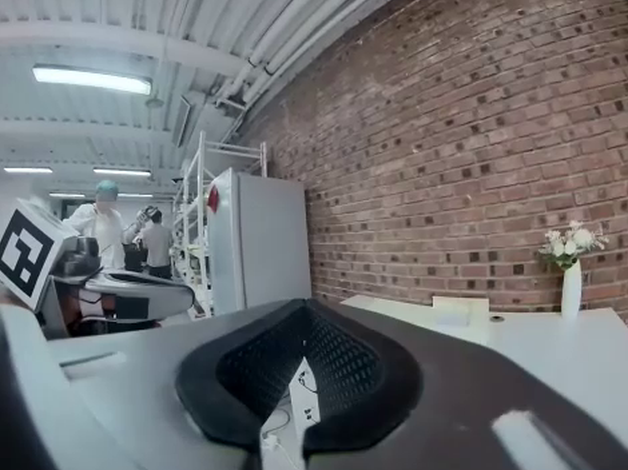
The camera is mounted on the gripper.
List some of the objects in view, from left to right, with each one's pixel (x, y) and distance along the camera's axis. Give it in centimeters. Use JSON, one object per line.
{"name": "white metal shelf", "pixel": [190, 251], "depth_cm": 177.7}
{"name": "white refrigerator", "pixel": [257, 228], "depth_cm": 110.8}
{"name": "white box", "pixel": [453, 311], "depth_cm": 68.4}

